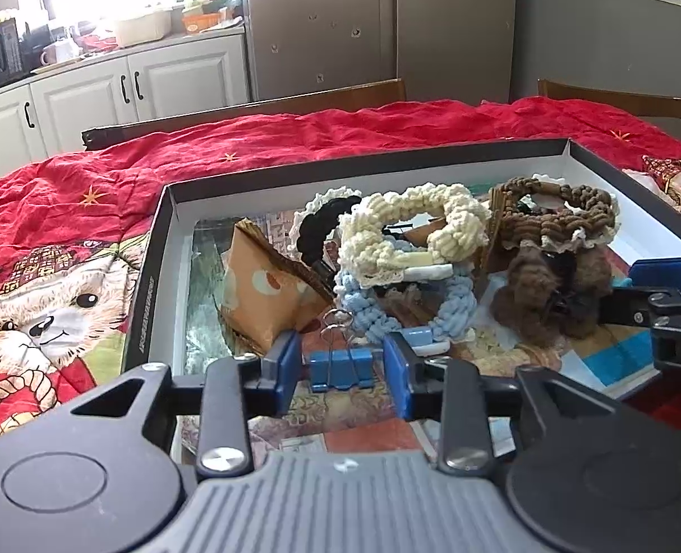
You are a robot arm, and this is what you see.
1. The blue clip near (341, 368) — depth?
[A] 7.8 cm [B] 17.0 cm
B
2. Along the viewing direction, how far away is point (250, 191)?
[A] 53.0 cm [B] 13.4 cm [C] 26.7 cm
C
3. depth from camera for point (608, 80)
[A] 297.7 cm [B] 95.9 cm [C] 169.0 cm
B
